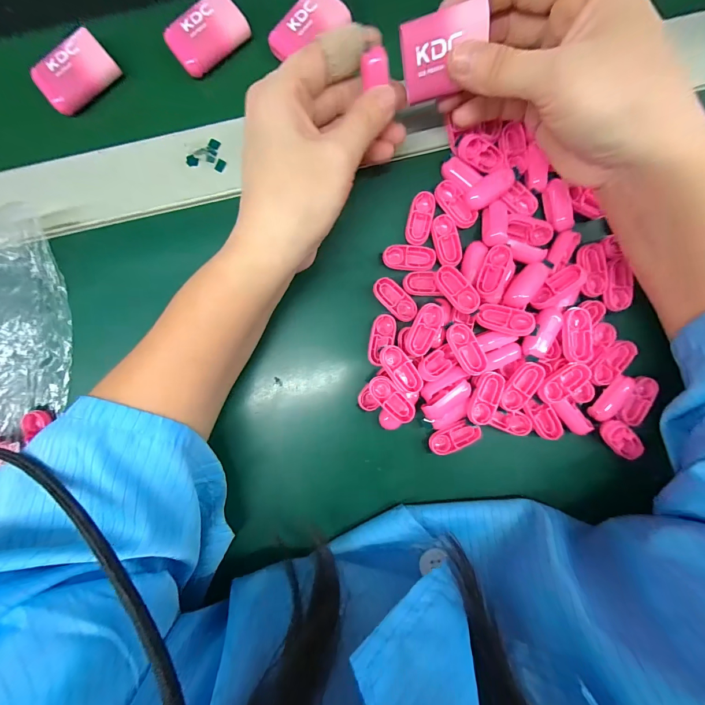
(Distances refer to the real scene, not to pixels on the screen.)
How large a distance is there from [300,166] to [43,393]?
230mm

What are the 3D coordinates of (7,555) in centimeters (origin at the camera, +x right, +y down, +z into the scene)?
(-14.1, 8.3, 13.8)

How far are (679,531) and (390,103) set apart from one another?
266mm

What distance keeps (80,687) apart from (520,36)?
0.350 m

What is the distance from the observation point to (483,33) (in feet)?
0.541

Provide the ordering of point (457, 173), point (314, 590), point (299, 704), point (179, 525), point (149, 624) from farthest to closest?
1. point (457, 173)
2. point (314, 590)
3. point (179, 525)
4. point (299, 704)
5. point (149, 624)

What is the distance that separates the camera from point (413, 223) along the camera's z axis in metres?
0.222

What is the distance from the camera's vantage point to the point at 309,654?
16.0 cm

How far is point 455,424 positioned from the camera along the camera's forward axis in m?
0.223

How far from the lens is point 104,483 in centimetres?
15.5

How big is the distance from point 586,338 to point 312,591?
0.731ft

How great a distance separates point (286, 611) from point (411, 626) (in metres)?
0.068

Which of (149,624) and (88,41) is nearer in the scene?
(149,624)

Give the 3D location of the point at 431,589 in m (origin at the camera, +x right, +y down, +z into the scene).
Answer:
(0.040, 0.119, 0.170)

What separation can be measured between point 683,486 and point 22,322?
0.415 metres

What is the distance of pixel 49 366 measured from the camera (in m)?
0.229

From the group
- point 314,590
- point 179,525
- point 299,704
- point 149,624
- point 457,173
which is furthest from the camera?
point 457,173

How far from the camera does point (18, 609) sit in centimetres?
12.9

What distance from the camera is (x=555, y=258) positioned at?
0.711 ft

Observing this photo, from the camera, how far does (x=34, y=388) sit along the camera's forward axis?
0.228 m

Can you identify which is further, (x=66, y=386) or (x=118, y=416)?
(x=66, y=386)

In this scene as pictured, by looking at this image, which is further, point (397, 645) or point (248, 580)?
point (248, 580)

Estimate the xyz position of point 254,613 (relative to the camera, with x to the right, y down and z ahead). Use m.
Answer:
(-0.051, 0.136, 0.175)
